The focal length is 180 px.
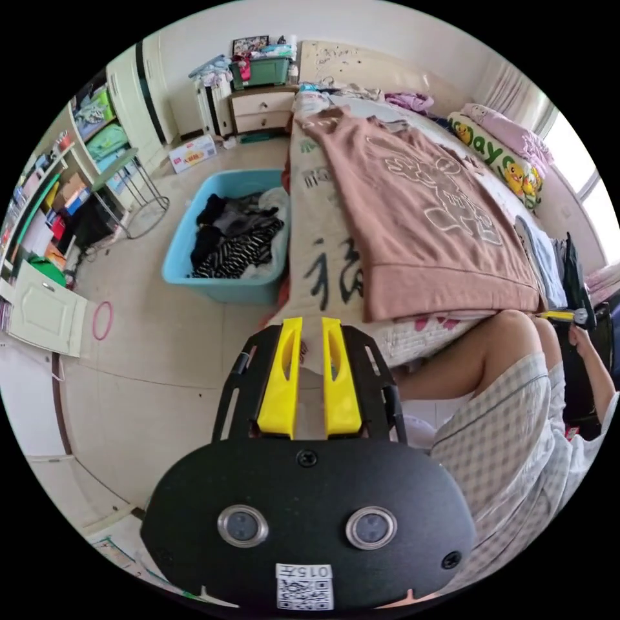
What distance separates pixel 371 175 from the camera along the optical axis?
283mm

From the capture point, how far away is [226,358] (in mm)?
649

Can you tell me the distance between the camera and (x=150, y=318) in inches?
26.24

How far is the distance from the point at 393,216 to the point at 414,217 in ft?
0.14

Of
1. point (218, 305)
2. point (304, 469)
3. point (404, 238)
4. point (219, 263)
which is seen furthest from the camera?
point (218, 305)

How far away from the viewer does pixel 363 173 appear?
0.938 ft

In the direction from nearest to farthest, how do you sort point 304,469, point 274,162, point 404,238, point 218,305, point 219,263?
point 304,469 < point 404,238 < point 219,263 < point 218,305 < point 274,162

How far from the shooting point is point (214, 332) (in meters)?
0.67

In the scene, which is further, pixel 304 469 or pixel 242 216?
pixel 242 216

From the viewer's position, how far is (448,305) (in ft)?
0.70

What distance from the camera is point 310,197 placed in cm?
28.3

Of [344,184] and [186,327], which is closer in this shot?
[344,184]

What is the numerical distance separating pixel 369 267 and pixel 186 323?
0.78m

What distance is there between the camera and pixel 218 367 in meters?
0.64

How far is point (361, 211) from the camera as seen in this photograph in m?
0.24

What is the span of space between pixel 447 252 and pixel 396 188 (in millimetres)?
159

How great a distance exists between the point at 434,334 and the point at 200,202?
84.7 centimetres

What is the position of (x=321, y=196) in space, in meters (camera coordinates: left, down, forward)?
(-0.016, -0.208, 0.275)

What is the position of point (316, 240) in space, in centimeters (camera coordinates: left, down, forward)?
(-0.7, -10.8, 25.0)

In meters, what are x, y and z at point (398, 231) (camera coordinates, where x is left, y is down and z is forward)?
(-0.126, -0.122, 0.231)

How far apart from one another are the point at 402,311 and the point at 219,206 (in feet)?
2.47

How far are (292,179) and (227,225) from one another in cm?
32.1
